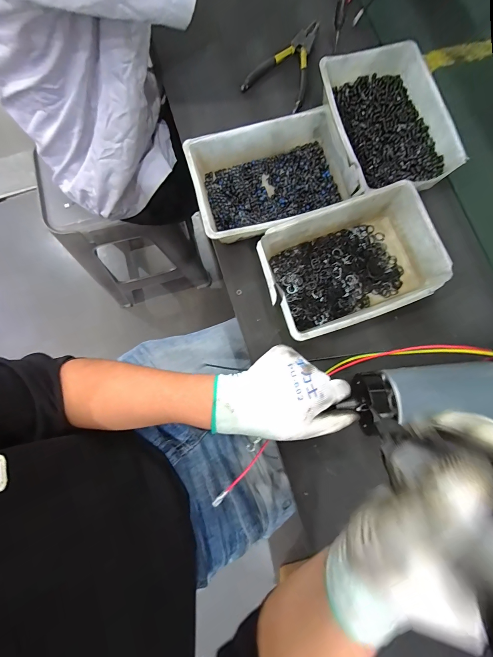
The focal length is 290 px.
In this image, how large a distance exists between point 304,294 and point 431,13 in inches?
23.13

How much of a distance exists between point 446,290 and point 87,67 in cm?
59.5

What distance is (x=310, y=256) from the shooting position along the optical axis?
0.394 m

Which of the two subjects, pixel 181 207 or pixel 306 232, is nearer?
pixel 306 232

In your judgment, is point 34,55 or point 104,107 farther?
point 104,107

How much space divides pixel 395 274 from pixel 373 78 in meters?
0.295

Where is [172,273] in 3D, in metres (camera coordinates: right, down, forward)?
(-0.262, -0.194, 1.047)

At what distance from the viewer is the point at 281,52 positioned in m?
0.457

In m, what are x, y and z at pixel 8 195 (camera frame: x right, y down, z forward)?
(-1.046, -0.585, 1.325)

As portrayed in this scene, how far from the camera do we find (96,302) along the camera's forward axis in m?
1.363

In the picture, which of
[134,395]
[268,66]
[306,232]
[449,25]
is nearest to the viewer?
[134,395]

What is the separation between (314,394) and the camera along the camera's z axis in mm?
297

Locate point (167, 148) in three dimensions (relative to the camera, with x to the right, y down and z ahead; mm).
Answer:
(-160, -364, 602)

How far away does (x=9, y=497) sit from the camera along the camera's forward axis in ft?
0.728

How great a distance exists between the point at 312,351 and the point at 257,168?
0.898 feet

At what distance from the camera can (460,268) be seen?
40.5cm

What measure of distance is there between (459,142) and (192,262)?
81.9 cm

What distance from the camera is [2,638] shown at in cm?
17.4

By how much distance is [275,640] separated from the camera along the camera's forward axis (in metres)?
0.242

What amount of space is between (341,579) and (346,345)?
0.254m

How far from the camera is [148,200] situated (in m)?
0.613

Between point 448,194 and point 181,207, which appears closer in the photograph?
point 448,194

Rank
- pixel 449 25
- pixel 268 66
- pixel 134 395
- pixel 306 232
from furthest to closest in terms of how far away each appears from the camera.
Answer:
pixel 449 25 > pixel 268 66 > pixel 306 232 > pixel 134 395
